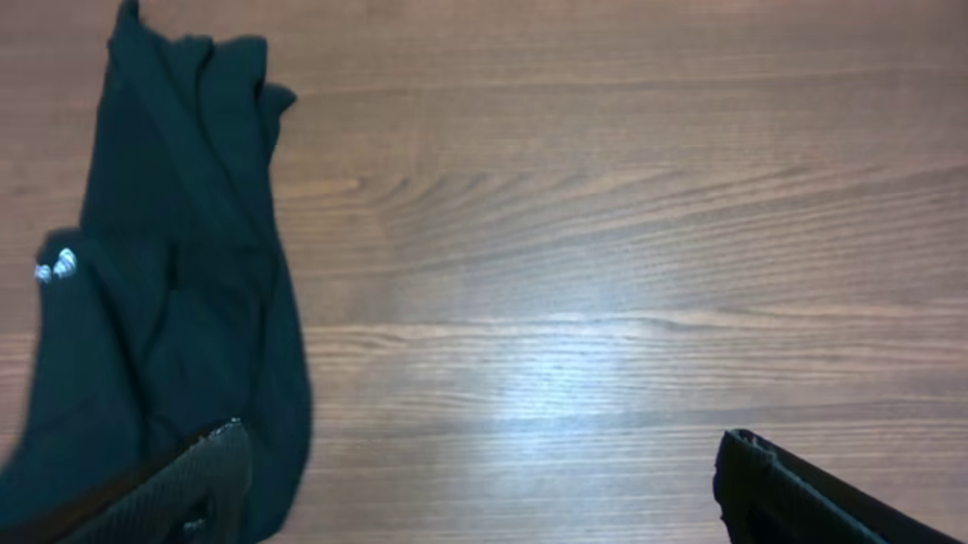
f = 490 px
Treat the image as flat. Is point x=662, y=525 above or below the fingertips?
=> Below
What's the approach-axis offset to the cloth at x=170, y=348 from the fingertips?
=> 20.2 centimeters
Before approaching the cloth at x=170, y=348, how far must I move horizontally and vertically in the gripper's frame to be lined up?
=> Left: 21.4 centimeters / down: 11.8 centimeters
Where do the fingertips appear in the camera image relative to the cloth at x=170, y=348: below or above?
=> Below
